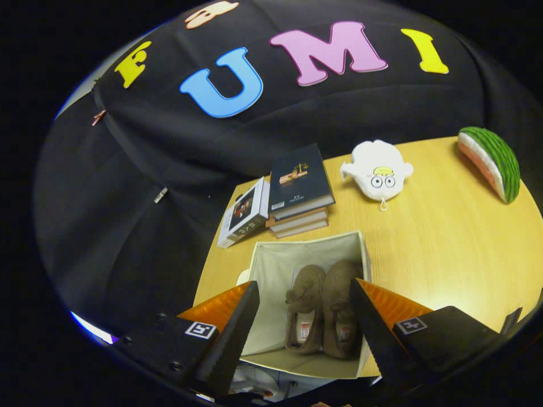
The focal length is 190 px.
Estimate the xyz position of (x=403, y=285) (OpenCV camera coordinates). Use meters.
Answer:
(0.261, 0.194, 0.274)

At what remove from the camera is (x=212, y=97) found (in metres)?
0.64

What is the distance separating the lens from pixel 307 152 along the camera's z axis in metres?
0.60

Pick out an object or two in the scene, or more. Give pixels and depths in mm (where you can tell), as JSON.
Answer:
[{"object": "open beige fabric storage box", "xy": [276, 254], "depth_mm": 363}, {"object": "table", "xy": [447, 248], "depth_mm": 255}, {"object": "white plush toy", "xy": [378, 169], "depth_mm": 403}, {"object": "white boxed book", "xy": [243, 213], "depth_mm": 593}, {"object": "watermelon-slice toy", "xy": [492, 164]}]

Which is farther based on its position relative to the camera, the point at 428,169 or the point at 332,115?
the point at 332,115

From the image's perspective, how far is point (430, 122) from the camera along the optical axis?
0.51 meters

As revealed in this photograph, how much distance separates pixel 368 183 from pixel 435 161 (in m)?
0.30

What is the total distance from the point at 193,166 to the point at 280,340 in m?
0.97

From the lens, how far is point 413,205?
1.255ft

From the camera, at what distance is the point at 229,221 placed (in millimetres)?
674

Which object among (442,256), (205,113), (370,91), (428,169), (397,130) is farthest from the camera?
(205,113)

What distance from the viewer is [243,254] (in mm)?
610

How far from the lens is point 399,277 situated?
29.1 cm

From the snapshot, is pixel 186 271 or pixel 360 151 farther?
pixel 186 271

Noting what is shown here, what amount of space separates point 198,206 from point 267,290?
911 mm

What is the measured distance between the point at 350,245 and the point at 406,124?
0.70 metres

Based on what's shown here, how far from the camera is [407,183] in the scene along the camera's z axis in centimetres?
43.7

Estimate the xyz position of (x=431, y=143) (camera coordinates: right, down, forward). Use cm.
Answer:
(59.3, -28.3, 47.8)
